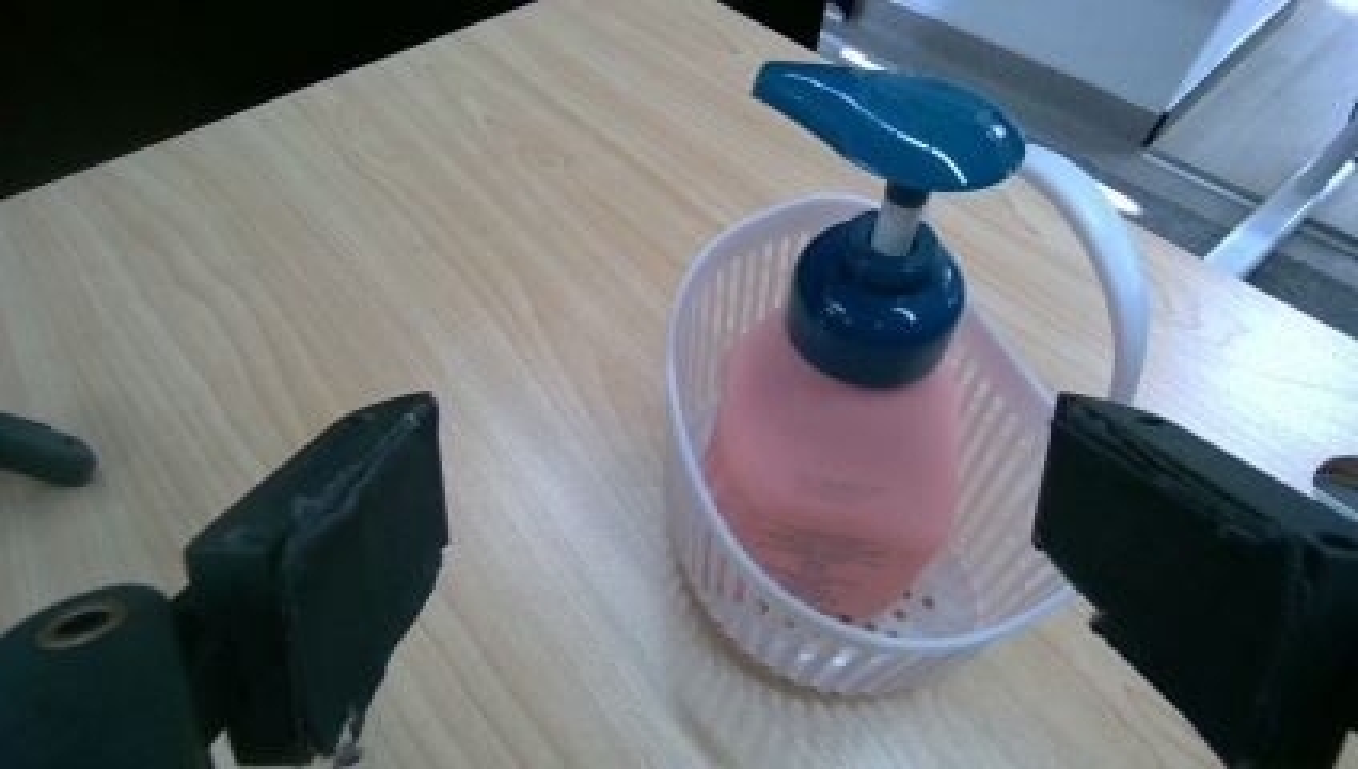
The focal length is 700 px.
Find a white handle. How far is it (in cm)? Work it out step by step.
Position in the image: (1048, 171)
Edge pixels: (1055, 156), (1142, 369)
Size in pixels = sqrt((1142 - 1055)**2 + (369 - 156)**2) = 230 px
Physical size ~ 5.1 cm
Distance = focal length * physical size / size in pixels = 700 * 5.1 / 230 = 15.5 cm
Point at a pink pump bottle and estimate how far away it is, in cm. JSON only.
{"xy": [831, 456], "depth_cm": 16.4}
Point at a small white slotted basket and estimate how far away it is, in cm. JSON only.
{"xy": [991, 584], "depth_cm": 21.9}
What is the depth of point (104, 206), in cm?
36.8
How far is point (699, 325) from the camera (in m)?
0.216
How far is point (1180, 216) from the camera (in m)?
1.288
